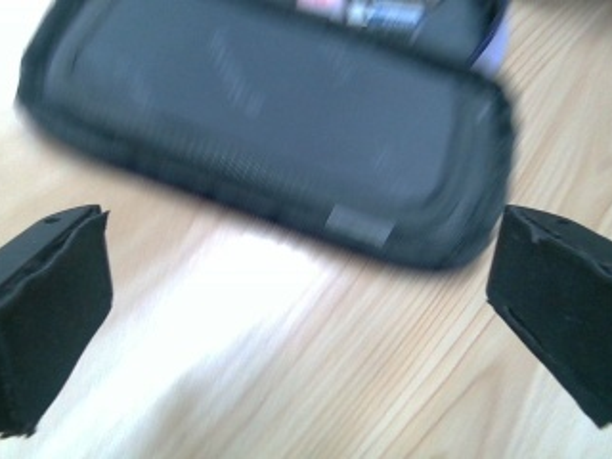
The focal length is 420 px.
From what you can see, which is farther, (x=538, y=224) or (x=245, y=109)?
(x=245, y=109)

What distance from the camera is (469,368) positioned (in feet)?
0.52

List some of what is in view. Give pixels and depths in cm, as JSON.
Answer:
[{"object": "black lid", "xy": [270, 123], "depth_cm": 17.9}]

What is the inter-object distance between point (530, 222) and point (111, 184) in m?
0.16

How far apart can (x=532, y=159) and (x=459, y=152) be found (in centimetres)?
6.2

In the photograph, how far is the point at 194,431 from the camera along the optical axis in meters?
0.13

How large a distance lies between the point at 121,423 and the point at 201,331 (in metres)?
0.04

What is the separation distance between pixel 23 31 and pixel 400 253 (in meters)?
0.24

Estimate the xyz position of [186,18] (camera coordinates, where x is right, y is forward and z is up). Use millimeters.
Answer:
(-57, 192, 101)

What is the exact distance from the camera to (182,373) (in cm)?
14.1

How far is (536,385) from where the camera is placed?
0.16 metres

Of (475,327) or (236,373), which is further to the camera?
(475,327)

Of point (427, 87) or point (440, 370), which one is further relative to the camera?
point (427, 87)

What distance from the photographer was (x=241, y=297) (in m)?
0.16

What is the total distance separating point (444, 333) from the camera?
0.537 ft

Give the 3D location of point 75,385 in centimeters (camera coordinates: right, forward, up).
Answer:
(-7.8, 13.4, -5.3)

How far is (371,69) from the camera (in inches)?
7.62

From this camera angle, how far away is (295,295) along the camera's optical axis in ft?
0.53
